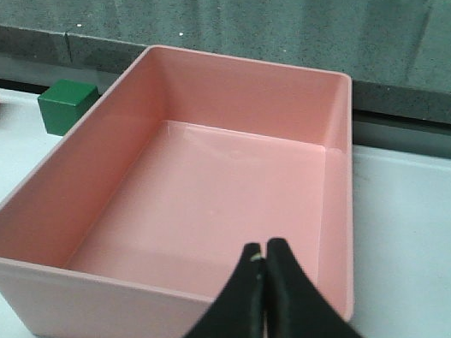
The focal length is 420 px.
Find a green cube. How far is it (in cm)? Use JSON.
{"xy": [64, 103], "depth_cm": 49.2}
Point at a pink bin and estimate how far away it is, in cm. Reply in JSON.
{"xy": [207, 154], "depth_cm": 50.4}
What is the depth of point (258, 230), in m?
0.414
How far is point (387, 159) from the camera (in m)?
0.532
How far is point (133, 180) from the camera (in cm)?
45.6
